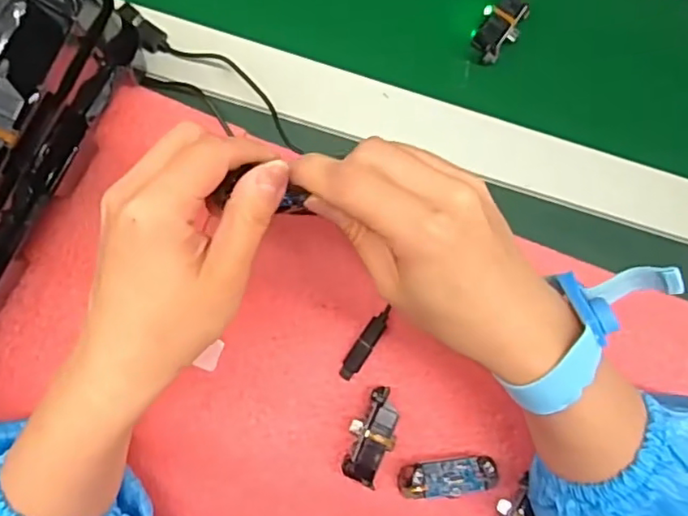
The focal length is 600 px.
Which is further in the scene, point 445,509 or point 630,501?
point 445,509

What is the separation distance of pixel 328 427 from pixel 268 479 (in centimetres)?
4.5

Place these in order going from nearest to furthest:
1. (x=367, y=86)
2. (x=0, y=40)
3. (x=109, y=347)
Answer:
(x=109, y=347)
(x=0, y=40)
(x=367, y=86)

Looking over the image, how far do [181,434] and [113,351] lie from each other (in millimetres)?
138

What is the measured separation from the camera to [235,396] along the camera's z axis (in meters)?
0.357

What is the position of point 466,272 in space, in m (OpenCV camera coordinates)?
(0.047, 0.005, 0.233)

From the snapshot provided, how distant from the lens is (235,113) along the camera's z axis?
393 mm

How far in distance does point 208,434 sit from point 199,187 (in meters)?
0.178

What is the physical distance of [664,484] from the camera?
0.276 meters

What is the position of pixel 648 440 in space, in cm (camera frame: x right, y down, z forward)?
(14.3, 8.6, 28.2)

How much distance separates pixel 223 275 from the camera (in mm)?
241

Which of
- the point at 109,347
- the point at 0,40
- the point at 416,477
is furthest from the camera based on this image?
the point at 416,477

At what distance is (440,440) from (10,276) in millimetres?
274

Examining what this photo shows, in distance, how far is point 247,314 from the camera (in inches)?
14.17

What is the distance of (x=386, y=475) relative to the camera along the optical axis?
1.193 feet

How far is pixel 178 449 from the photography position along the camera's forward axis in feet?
1.152

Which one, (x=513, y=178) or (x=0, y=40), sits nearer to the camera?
(x=0, y=40)

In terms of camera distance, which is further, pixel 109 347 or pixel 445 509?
pixel 445 509

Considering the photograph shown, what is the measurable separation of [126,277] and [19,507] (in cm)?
10.8

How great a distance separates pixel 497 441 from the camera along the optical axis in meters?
0.372

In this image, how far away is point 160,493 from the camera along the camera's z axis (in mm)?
347

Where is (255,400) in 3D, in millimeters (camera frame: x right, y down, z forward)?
(-53, 84, 357)

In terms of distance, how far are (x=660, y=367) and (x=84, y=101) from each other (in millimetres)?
378
